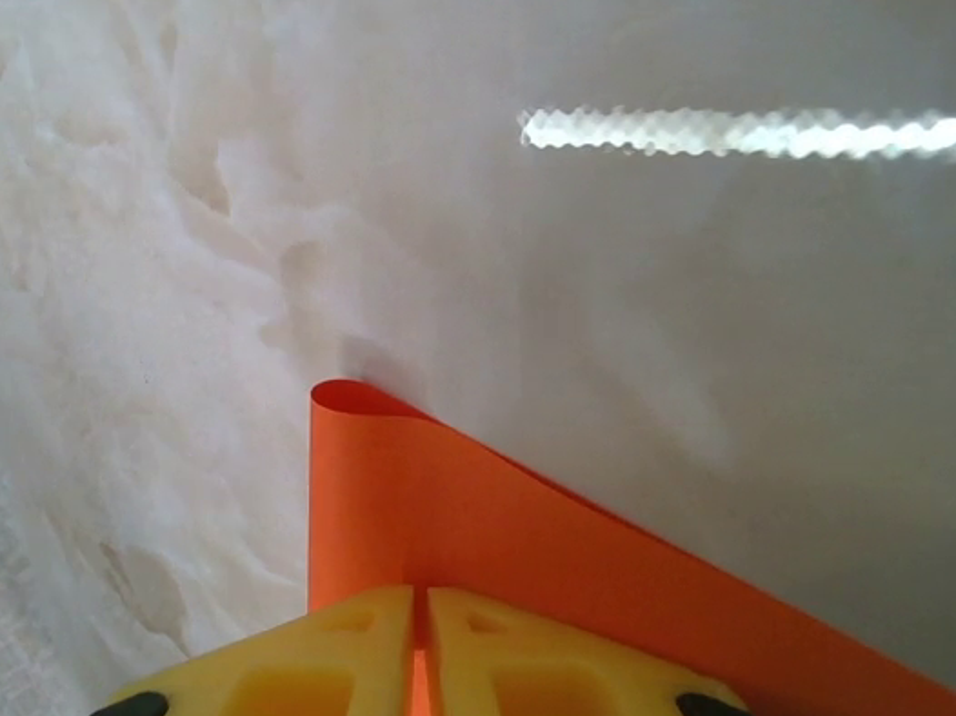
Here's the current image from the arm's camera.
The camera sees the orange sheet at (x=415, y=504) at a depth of 9 cm.
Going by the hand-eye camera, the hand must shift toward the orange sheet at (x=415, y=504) up.
